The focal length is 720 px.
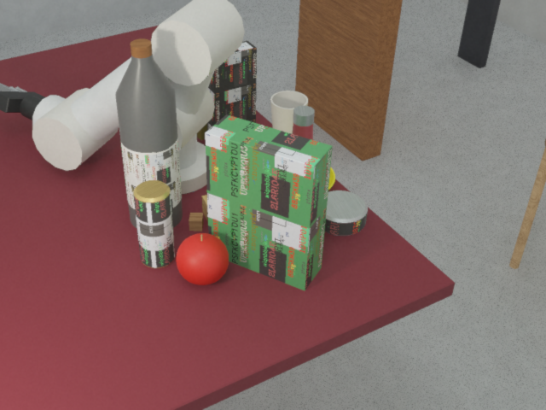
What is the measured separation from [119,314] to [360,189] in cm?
163.2

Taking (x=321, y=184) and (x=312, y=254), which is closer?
(x=321, y=184)

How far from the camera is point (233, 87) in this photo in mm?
1319

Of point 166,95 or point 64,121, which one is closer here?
point 166,95

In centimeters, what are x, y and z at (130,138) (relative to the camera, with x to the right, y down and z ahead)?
(-21.2, -9.8, 106.4)

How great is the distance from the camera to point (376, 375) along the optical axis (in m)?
1.898

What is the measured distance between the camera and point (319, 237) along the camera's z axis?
3.459ft

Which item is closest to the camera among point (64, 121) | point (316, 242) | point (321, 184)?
point (321, 184)

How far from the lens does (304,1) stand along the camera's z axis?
2692mm

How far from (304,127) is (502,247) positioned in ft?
4.853

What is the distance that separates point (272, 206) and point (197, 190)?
0.938 feet

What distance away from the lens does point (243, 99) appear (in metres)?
1.346

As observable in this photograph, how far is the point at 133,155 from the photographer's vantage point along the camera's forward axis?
1.081 metres

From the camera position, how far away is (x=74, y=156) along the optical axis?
1.226 meters

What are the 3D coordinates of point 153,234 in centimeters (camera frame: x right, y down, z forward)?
(-17.5, 4.3, 105.4)

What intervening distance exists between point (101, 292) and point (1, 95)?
0.471 metres

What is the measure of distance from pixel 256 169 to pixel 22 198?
0.478 meters

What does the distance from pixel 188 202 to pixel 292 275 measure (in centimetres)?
26.5

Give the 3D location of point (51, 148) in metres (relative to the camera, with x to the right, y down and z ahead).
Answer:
(-0.385, -0.099, 1.239)

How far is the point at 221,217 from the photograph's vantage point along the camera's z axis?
107.1 cm

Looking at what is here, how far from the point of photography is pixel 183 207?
122.2cm

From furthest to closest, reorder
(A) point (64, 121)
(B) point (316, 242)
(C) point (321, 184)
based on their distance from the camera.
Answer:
1. (A) point (64, 121)
2. (B) point (316, 242)
3. (C) point (321, 184)
